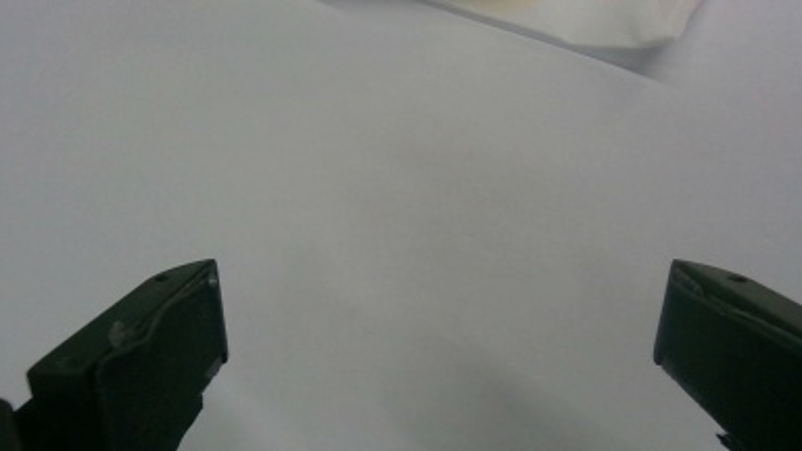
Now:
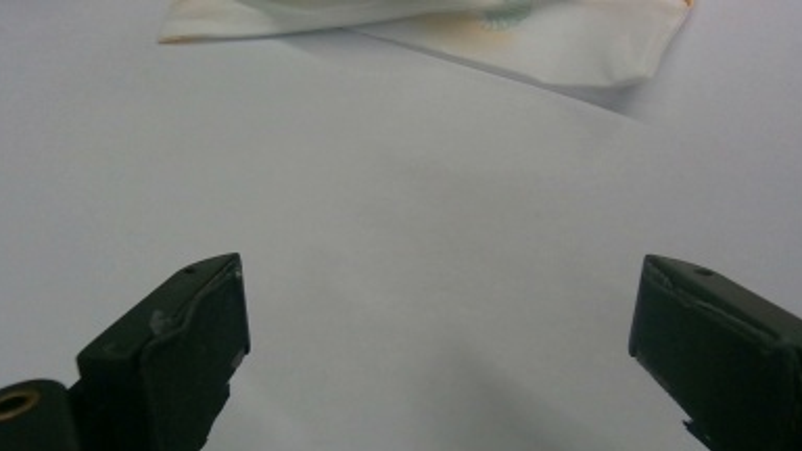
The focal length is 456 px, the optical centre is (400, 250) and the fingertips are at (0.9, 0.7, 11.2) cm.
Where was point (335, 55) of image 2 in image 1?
[357, 10]
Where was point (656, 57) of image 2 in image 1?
[685, 16]
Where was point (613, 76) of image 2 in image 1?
[639, 37]
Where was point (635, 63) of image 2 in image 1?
[663, 23]
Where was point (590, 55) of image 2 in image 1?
[616, 15]
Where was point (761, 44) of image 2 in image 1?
[793, 9]
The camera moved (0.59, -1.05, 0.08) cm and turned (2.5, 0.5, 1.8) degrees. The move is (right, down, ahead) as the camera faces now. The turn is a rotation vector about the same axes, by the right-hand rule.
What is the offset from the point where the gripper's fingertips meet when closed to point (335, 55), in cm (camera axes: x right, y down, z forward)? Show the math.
In image 1: (357, 10)
Lens distortion: small
With the camera's turn undone = (357, 10) rotated by (-2.5, -0.5, -1.8) degrees = (347, 36)
Parallax in y = 36 - 55 = -19 px
Pixels from centre = 36 - 250 = -214 px
Depth = (focal length * move down - pixels from centre * move ahead) / parallax = (456 * (-1.05) - (-214) * 0.08) / (-19) = (-478.8 - (-17.12)) / (-19) = -461.68 / (-19) = 24.3 cm
Right of the camera = (x - centre x) * depth / focal length = (335 - 400) * 24.3 / 456 = -3.5 cm
Down from the camera = (y - centre y) * depth / focal length = (55 - 250) * 24.3 / 456 = -10.4 cm
From the fingertips = (right, down, depth) - fingertips = (-3.5, -10.4, 24.3) - (0.9, 0.7, 11.2) = (-4.4, -11.1, 13.1) cm
Between the fingers? no
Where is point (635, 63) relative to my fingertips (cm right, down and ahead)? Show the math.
In image 1: (663, 23)
Lens distortion: small
With the camera's turn undone = (663, 23) rotated by (-2.5, -0.5, -1.8) degrees = (646, 41)
Parallax in y = 41 - 63 = -22 px
Pixels from centre = 41 - 250 = -209 px
Depth = (focal length * move down - pixels from centre * move ahead) / parallax = (456 * (-1.05) - (-209) * 0.08) / (-22) = (-478.8 - (-16.72)) / (-22) = -462.08 / (-22) = 21.0 cm
Right of the camera: about 11.0 cm
Down from the camera: about -8.7 cm
From the fingertips = (right, down, depth) - fingertips = (11.0, -8.7, 21.0) - (0.9, 0.7, 11.2) = (10.1, -9.4, 9.8) cm
Between the fingers? no
